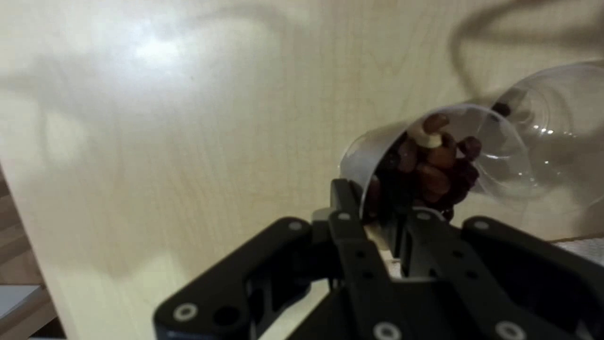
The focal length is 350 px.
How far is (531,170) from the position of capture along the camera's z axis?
0.865ft

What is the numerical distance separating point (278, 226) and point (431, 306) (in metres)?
0.05

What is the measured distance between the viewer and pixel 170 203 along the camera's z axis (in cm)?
32.5

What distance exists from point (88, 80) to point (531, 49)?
0.35 m

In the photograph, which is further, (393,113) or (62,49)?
(62,49)

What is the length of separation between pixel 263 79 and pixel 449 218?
174 millimetres

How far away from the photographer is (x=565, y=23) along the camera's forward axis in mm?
238

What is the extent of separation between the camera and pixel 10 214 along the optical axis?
1.632 feet

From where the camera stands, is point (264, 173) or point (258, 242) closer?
point (258, 242)

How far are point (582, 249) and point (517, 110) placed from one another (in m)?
0.12

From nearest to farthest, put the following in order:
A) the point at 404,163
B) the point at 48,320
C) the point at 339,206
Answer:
the point at 339,206 < the point at 404,163 < the point at 48,320

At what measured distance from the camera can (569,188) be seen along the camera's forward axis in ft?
0.88

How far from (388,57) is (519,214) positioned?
6.48 inches

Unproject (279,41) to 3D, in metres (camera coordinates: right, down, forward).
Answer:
(-0.019, -0.099, 0.266)

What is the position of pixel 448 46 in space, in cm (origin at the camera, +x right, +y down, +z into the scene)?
(10.5, -9.0, 25.1)

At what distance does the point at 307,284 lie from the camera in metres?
0.12

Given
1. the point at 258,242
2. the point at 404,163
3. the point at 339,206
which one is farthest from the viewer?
the point at 404,163

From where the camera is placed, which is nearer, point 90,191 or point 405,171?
point 405,171

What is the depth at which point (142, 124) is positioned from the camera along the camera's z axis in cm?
30.4

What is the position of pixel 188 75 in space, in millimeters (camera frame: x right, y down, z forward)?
(-95, -78, 284)

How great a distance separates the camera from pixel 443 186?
172mm

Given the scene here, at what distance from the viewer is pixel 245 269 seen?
0.10m
